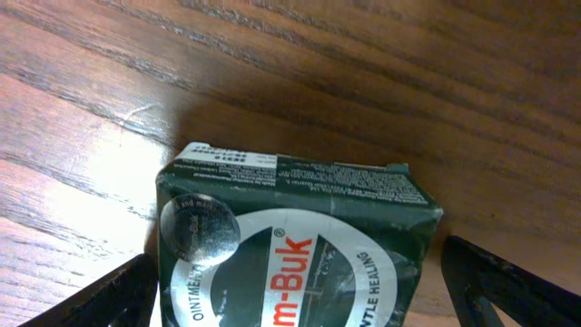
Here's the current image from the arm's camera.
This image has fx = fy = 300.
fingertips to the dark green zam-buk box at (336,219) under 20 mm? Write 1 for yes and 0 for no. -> 0
